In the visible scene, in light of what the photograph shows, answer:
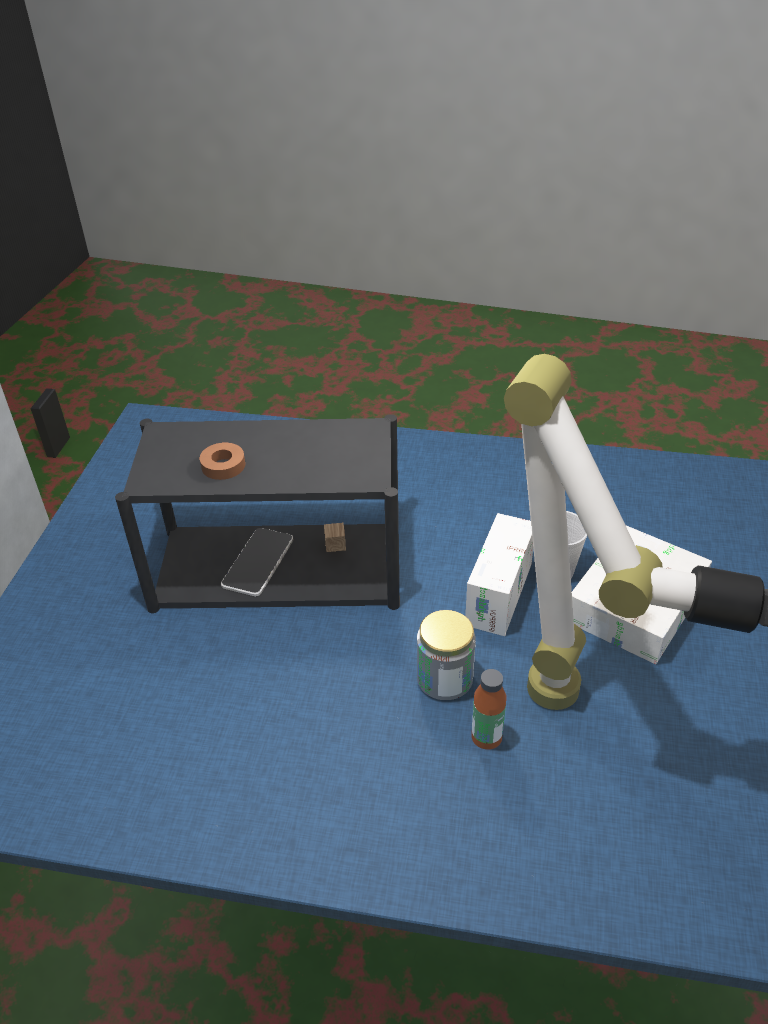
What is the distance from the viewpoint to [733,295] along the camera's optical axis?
362.3 cm

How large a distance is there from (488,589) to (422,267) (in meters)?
2.756

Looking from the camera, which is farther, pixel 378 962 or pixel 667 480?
pixel 378 962

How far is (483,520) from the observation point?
66.44 inches

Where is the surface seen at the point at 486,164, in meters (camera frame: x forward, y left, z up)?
(3.560, -0.395, 1.340)

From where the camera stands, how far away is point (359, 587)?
1.550 meters

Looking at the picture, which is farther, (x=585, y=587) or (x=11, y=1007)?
(x=11, y=1007)

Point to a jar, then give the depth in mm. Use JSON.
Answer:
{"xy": [445, 655], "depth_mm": 1320}

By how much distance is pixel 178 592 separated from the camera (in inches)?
61.06

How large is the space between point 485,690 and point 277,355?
2.660m

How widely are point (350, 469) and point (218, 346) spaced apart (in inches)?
98.68

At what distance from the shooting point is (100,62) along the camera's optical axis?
12.243 ft

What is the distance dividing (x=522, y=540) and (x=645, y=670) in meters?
0.277

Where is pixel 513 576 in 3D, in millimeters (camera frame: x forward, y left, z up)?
(1442, -202, -101)

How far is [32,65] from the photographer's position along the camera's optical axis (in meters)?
3.763

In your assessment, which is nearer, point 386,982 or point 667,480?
point 667,480

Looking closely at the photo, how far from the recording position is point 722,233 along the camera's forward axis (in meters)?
3.478

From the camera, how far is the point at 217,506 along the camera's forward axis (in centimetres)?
173.3
